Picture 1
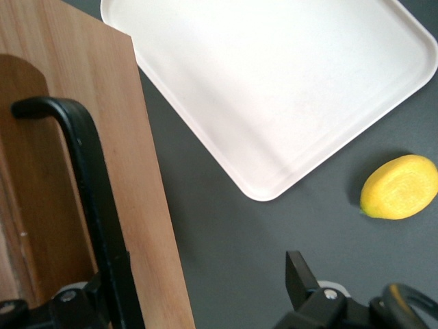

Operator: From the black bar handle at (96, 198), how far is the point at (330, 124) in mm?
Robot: 287 millimetres
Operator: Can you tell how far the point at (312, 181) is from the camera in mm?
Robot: 340 millimetres
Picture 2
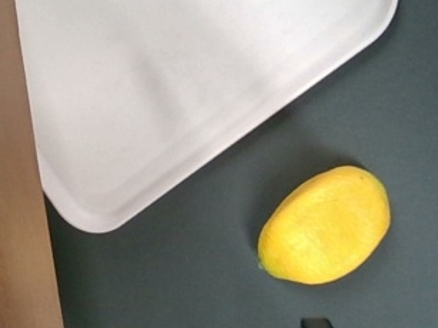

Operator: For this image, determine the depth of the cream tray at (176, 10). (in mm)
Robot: 351 millimetres
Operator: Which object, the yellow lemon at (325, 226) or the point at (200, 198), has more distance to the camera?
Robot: the point at (200, 198)
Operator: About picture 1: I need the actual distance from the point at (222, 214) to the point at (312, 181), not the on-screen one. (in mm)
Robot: 135 millimetres
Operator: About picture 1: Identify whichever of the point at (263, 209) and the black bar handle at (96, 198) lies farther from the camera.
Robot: the point at (263, 209)
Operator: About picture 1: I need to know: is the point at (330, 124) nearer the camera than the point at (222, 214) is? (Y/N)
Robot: Y
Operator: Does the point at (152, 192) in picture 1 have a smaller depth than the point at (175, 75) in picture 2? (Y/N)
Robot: Y
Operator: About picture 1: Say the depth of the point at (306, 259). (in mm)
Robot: 360 millimetres
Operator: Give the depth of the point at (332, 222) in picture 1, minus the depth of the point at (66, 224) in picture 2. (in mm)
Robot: -56 millimetres
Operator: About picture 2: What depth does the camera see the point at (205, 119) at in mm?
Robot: 360 millimetres
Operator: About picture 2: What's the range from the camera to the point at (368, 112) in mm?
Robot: 341 millimetres
